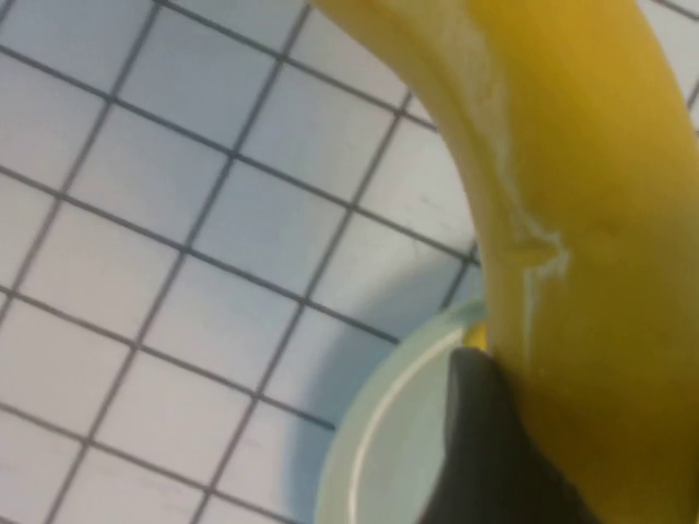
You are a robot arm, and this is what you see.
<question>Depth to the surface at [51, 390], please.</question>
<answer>0.249 m.</answer>
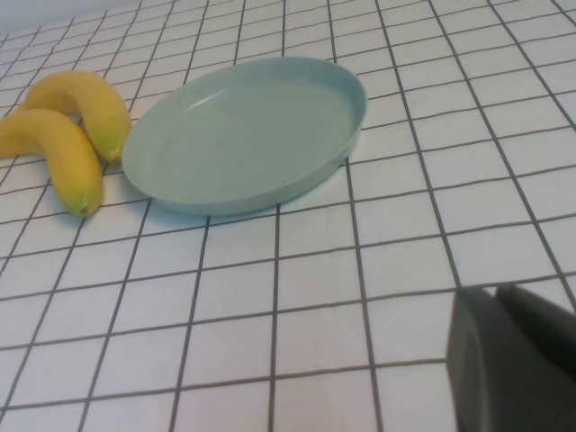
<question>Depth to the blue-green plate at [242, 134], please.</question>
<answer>0.442 m.</answer>
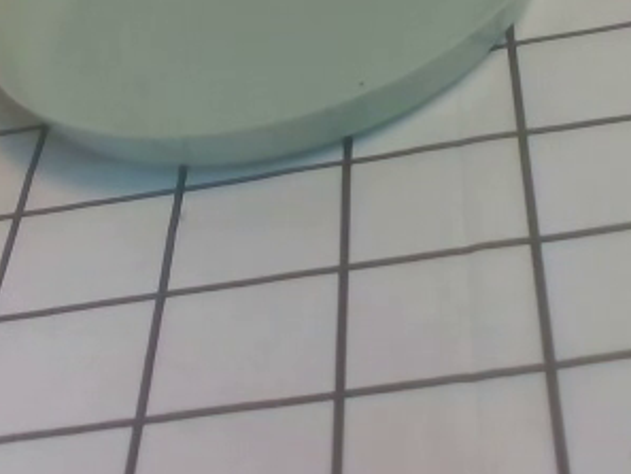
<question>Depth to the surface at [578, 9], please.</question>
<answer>0.396 m.</answer>
